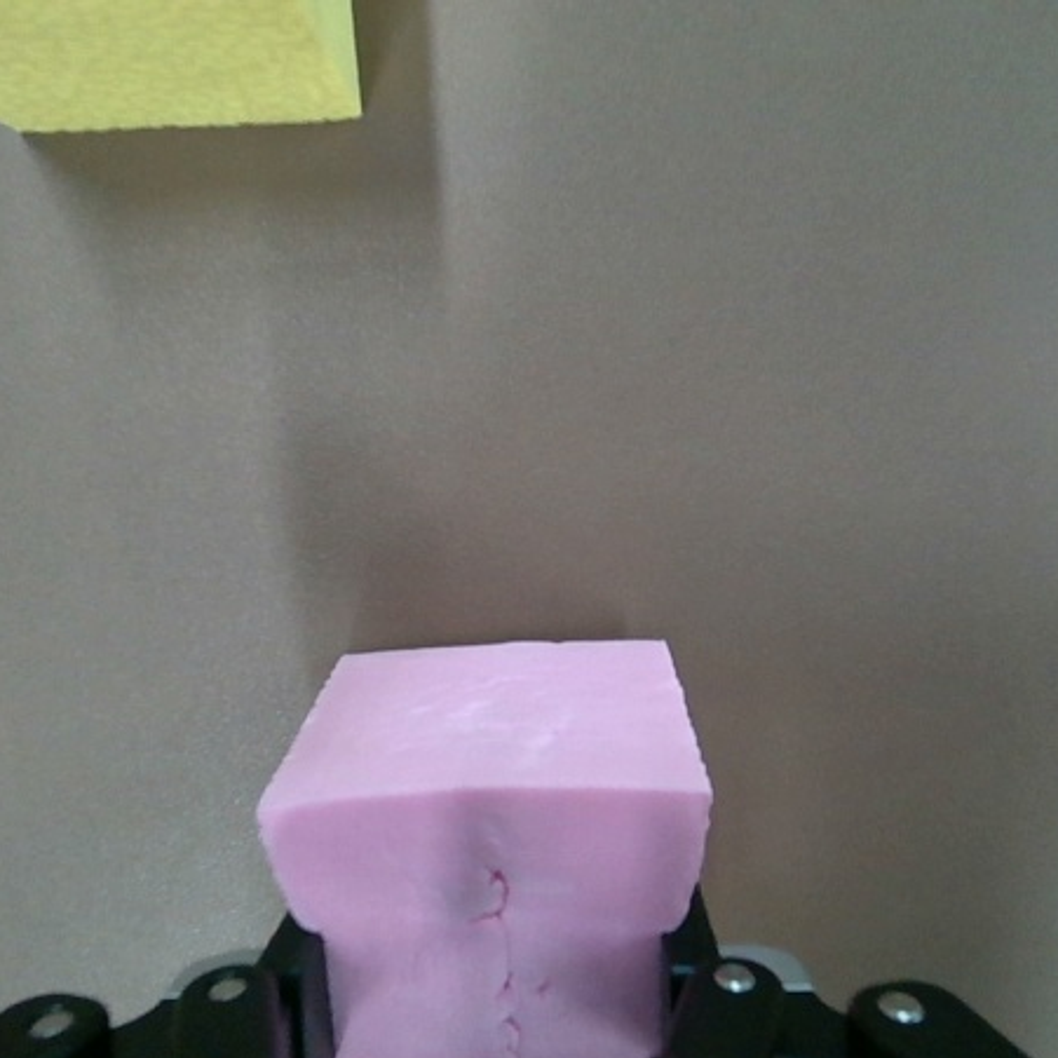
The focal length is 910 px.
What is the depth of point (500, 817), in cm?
11.4
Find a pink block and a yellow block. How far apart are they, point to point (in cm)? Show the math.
Pink block: pixel (482, 815), depth ≈ 11.4 cm
Yellow block: pixel (38, 64), depth ≈ 12.8 cm
Difference in the image plane ≈ 12.2 cm
Depth difference = 12.8 - 11.4 = 1.4 cm
Distance = √(difference in the image plane² + depth difference²) = √(12.2² + 1.4²) = 12.3 cm
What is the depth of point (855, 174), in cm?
16.9
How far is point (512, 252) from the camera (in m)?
0.167
